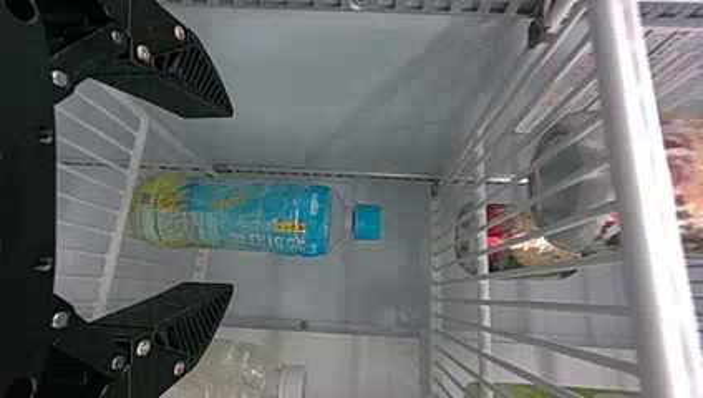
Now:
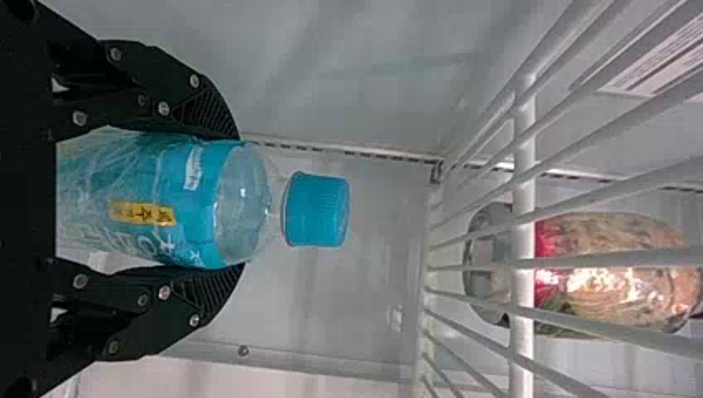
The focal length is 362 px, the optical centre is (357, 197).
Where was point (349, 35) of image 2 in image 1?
[380, 113]
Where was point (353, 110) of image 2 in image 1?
[379, 150]
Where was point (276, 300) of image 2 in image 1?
[326, 286]
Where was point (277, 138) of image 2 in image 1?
[323, 170]
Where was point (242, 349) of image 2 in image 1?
[304, 323]
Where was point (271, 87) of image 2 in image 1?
[328, 139]
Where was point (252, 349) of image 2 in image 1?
[311, 322]
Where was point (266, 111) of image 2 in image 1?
[320, 153]
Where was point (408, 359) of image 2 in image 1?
[423, 323]
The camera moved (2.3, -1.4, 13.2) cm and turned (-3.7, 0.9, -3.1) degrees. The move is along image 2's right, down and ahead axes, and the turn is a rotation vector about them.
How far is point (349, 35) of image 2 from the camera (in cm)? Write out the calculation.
Same point in image 1: (380, 113)
Lens distortion: small
Corrected for the turn = (380, 113) rotated by (3.7, -0.9, 3.1) degrees = (380, 89)
Parallax in y = 89 - 35 = 54 px
Pixels from centre = 89 - 197 = -108 px
Depth = (focal length * move down - pixels from centre * move ahead) / parallax = (362 * (-1.4) - (-108) * 13.2) / 54 = (-506.8 - (-1425.6)) / 54 = 918.8 / 54 = 17.0 cm
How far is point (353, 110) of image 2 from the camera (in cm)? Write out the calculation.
Same point in image 1: (379, 150)
Lens distortion: small
Corrected for the turn = (379, 150) rotated by (3.7, -0.9, 3.1) degrees = (377, 127)
Parallax in x = 377 - 353 = 24 px
Pixels from centre = 377 - 357 = 20 px
Depth = (focal length * move right - pixels from centre * move ahead) / parallax = (362 * 2.3 - 20 * 13.2) / 24 = (832.6 - 264) / 24 = 568.6 / 24 = 23.7 cm
